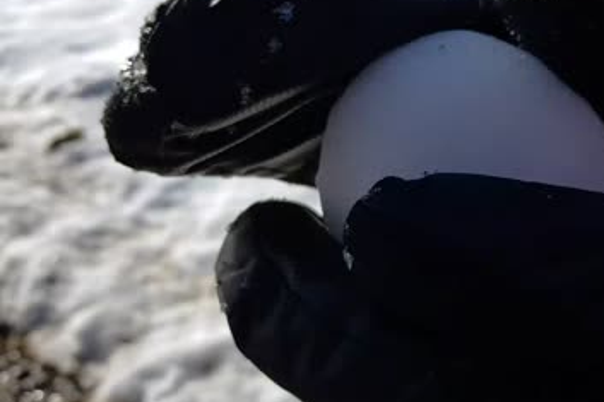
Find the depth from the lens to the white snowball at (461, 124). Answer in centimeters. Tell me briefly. The white snowball at (461, 124) sits about 50.6 cm away.
